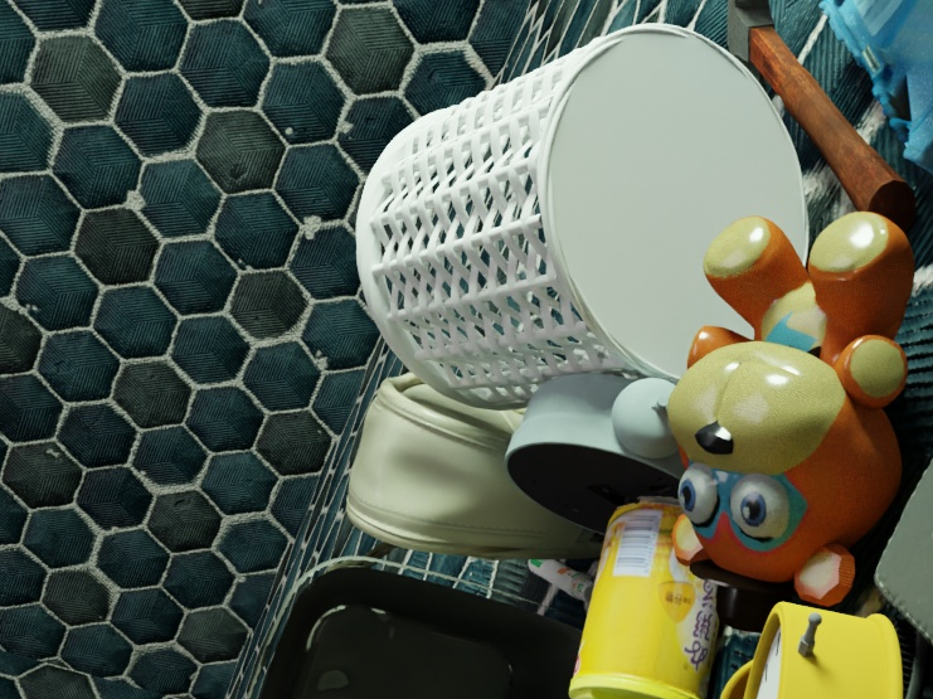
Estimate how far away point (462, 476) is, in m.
0.707
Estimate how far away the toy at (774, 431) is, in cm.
48.8
